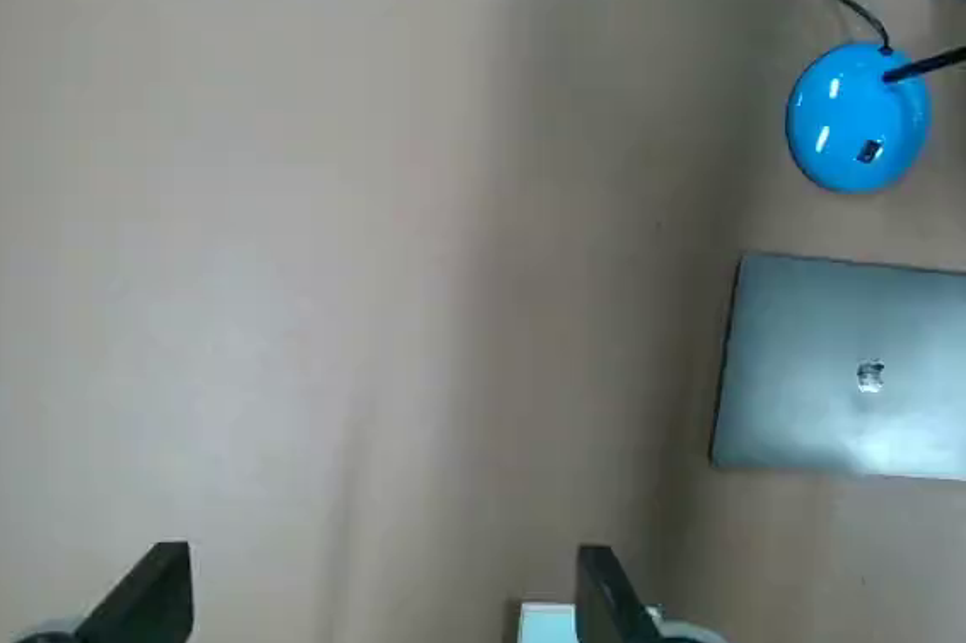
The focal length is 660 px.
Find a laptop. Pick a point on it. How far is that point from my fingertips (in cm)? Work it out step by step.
Where the fingertips would meet: pixel (387, 555), depth ≈ 15.6 cm
Laptop: pixel (842, 381), depth ≈ 66.7 cm
Ahead = object depth − fingertip depth = 66.7 − 15.6 = 51.1 cm
Right of the fingertips ≈ 43.4 cm
Down from the fingertips ≈ -0.9 cm
Straight-line distance = √(ahead² + right² + down²) = √(51.1² + 43.4² + (-0.9)²) = 67.0 cm
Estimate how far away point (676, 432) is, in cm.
66.8
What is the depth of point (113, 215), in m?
0.61
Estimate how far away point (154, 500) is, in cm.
64.2
